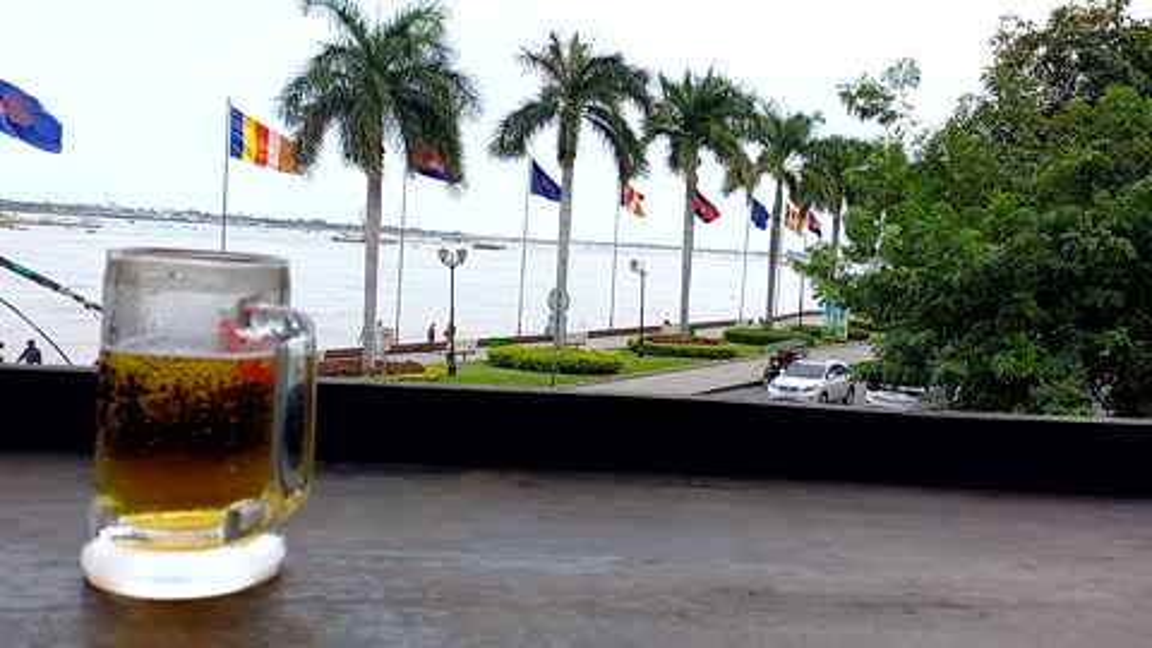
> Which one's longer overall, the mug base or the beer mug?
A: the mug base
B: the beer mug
B
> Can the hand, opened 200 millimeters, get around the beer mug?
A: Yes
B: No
A
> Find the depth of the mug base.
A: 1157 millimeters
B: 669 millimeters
B
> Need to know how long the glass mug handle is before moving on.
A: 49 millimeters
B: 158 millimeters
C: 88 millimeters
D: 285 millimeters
C
